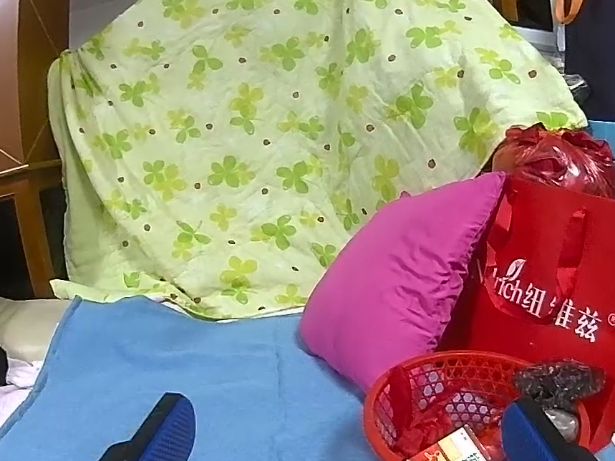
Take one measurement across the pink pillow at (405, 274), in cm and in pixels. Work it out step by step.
True span ≈ 38.3 cm
Edges: (335, 370), (478, 176)
Span in pixels = √((478 - 335)² + (370 - 176)²) = 241 px
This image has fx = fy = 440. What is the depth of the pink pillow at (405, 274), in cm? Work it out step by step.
Distance from the camera = focal length · true span / span in pixels = 440 · 38.3 / 241 = 69.9 cm
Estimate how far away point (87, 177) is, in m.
1.170
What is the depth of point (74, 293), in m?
1.009
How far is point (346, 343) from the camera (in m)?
0.687
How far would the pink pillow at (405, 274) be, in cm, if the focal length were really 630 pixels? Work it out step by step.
Distance from the camera = focal length · true span / span in pixels = 630 · 38.3 / 241 = 100.1 cm
